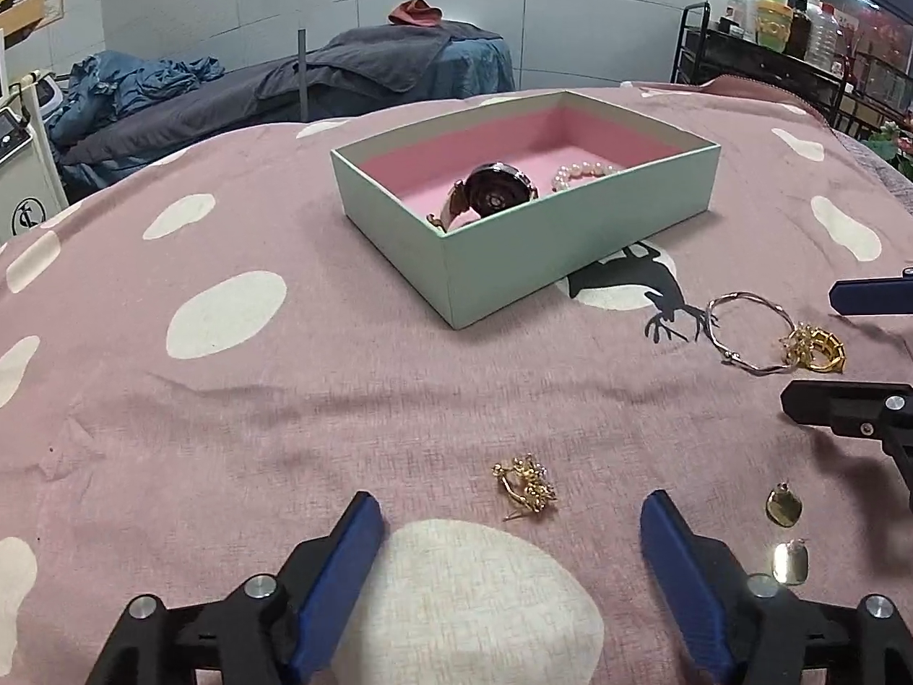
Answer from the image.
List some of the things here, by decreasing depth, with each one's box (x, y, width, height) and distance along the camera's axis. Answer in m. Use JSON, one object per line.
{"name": "black rolling cart", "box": [670, 2, 176, 124], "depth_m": 0.676}
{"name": "pearl bracelet", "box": [552, 162, 70, 30], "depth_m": 0.275}
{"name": "green pink box", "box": [332, 92, 388, 237], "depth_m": 0.272}
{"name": "wristwatch", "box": [427, 162, 111, 70], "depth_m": 0.230}
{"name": "gold brooch", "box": [492, 454, 65, 67], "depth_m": 0.134}
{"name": "gold oval earring", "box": [765, 481, 37, 47], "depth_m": 0.125}
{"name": "gold oval earring", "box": [772, 539, 37, 48], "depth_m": 0.112}

